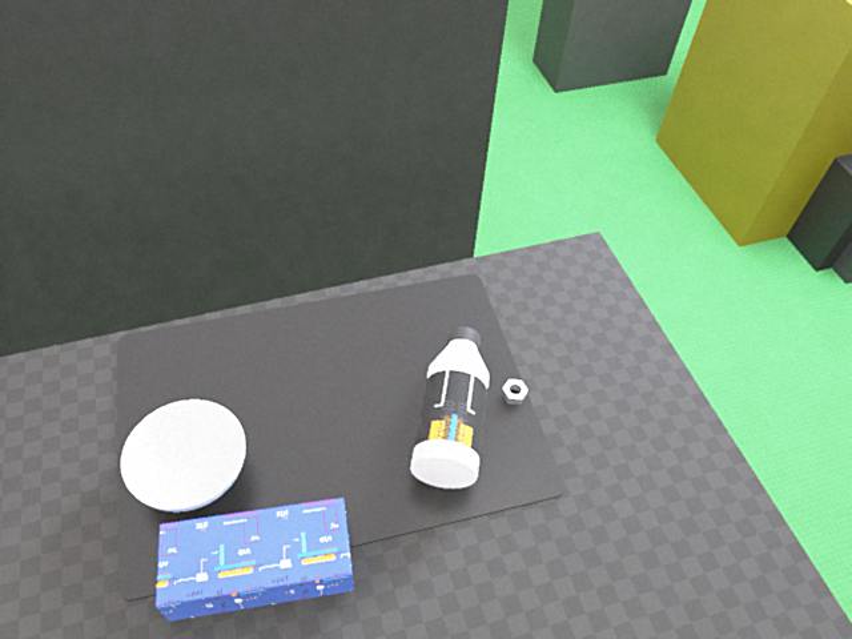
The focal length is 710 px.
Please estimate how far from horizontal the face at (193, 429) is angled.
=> approx. 47°
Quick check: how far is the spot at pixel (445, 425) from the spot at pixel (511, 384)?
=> approx. 10.3 centimeters
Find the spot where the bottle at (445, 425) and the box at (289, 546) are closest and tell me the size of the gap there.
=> approx. 6.0 centimeters
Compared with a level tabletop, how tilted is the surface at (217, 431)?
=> approx. 49°
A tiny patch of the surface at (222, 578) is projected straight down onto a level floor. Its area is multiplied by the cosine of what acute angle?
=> approx. 0°
